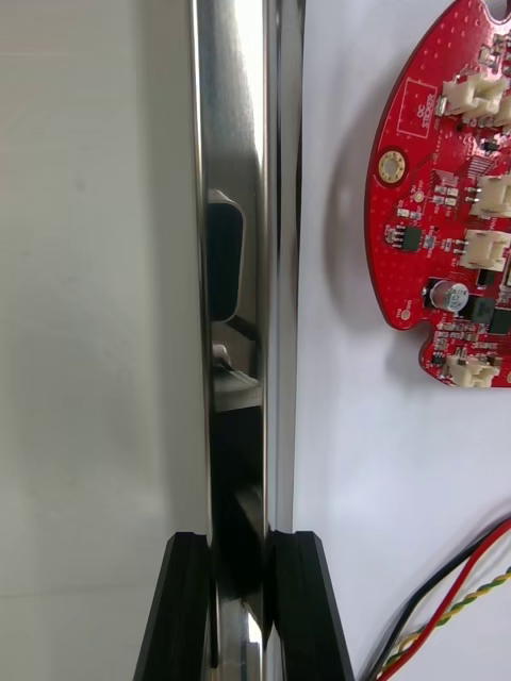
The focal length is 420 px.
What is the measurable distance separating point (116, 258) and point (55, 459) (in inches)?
2.20

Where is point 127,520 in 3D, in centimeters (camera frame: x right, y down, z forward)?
(-3.3, 5.1, 11.7)

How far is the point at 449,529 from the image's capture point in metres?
0.141

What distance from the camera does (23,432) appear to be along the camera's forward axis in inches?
4.23

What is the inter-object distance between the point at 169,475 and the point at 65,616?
0.054m

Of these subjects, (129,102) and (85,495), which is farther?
(85,495)

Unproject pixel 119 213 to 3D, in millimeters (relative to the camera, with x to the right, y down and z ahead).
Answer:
(-30, -30, 98)

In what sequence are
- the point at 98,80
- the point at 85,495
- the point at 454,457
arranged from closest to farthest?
the point at 98,80 → the point at 85,495 → the point at 454,457

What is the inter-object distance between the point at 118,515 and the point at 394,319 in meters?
0.092

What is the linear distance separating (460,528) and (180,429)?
0.338 ft

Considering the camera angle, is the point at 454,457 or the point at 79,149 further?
the point at 454,457

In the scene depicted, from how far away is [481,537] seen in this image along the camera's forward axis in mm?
144

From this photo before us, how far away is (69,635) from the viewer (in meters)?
0.122

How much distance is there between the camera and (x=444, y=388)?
12.8 centimetres

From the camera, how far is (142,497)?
0.381ft

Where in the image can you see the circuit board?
[447, 213]

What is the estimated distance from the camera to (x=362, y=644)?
0.148m

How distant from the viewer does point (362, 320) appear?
0.119 m
